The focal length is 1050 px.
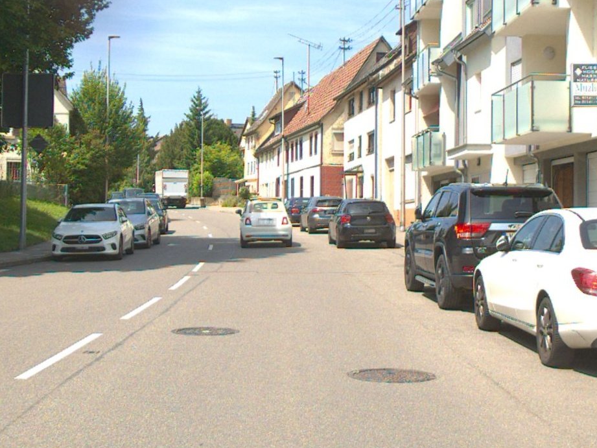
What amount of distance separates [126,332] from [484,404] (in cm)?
533

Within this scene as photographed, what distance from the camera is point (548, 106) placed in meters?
24.0

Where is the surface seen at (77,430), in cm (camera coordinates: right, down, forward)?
(-149, 132, 707)

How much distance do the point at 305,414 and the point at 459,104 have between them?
96.4ft

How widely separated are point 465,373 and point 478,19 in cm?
2532

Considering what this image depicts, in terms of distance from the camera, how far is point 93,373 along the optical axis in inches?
370

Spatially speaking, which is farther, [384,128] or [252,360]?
[384,128]

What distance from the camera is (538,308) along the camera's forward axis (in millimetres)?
10400

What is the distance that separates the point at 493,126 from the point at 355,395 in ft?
65.5

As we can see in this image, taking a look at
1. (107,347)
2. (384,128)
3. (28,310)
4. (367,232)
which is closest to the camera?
(107,347)

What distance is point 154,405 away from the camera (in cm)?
793

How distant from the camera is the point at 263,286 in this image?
19309mm

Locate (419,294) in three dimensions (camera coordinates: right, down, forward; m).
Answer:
(2.06, 1.15, 17.95)

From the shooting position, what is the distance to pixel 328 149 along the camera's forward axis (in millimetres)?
61383

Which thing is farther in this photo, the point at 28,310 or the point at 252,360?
the point at 28,310

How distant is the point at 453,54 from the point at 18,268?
610 inches

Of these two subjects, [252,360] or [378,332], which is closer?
[252,360]

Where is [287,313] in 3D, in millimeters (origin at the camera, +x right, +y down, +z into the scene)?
(-151, 1193, 14647)

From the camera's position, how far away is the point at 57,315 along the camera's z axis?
552 inches

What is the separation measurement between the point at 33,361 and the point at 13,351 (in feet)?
2.56

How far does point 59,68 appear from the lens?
118 ft

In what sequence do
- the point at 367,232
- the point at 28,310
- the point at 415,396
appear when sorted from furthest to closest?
the point at 367,232 → the point at 28,310 → the point at 415,396

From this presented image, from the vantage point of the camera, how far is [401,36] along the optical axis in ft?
137
